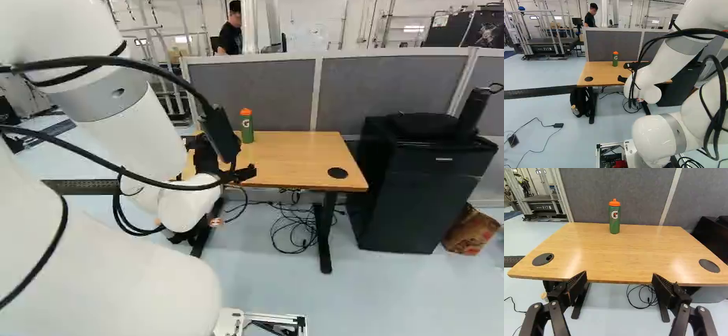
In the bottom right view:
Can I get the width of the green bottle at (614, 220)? 6.9 centimetres.
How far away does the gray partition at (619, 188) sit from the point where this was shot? 63.4 centimetres.
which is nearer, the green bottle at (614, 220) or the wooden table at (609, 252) The wooden table.
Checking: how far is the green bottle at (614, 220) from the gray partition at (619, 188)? 28.7 centimetres.
